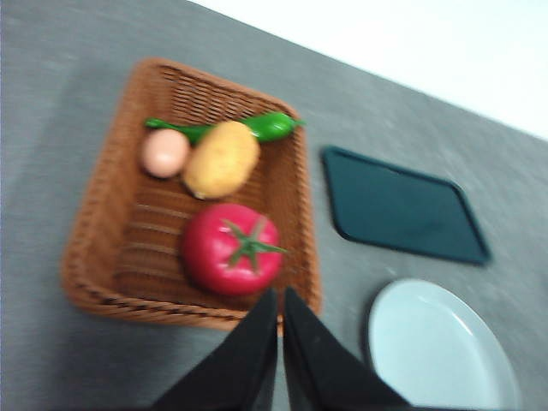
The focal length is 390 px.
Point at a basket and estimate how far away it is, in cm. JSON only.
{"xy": [94, 222], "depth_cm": 28.4}
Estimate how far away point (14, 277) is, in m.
0.29
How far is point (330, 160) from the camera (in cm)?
54.7
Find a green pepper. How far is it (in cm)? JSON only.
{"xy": [258, 126], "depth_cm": 44.0}
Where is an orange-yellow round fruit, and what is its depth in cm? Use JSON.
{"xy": [220, 160], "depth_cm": 36.4}
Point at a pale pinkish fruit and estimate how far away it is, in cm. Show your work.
Position in the image: (165, 151)
Endpoints: (152, 175), (174, 131)
Span in the image = sqrt((174 - 152)^2 + (175 - 131)^2) = 49 px
Physical span: about 4.9 cm
Distance from the camera = focal length * physical span / span in the image = 390 * 4.9 / 49 = 39.0 cm
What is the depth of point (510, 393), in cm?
42.1
